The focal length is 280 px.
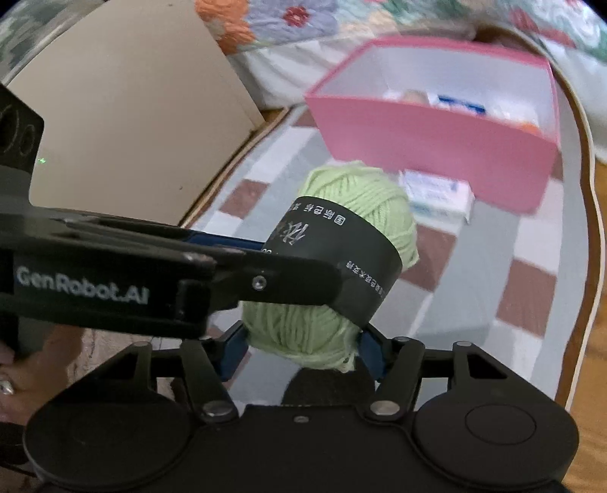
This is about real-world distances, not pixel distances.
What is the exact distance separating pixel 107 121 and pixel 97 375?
1.281ft

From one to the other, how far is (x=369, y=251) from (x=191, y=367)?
0.080 meters

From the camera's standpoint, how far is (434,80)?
342 mm

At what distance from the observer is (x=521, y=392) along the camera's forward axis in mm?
51

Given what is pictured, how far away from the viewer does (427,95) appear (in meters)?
0.369

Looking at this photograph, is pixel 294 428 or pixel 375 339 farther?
pixel 375 339

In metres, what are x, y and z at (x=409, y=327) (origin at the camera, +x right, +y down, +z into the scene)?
(0.096, 0.059, 0.234)

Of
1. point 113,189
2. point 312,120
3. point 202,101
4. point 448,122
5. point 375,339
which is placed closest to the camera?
point 375,339

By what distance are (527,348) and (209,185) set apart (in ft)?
1.679

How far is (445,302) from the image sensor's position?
231 millimetres

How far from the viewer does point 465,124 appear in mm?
197

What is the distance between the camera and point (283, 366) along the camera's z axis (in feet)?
0.853

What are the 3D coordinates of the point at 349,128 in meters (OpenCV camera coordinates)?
(0.056, -0.156, 0.302)

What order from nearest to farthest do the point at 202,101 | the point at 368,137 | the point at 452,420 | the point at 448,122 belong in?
the point at 452,420 < the point at 448,122 < the point at 368,137 < the point at 202,101

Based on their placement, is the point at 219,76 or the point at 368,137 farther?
the point at 219,76

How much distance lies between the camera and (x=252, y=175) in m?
0.434

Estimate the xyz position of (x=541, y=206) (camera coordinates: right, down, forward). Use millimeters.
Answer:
(268, -62, 226)

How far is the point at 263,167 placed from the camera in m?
0.432

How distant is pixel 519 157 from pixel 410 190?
0.124 m

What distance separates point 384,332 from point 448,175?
0.589 feet

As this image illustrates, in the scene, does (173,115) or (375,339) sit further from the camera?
(173,115)

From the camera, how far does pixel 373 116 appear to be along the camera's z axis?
262mm

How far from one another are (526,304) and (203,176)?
49.6 cm
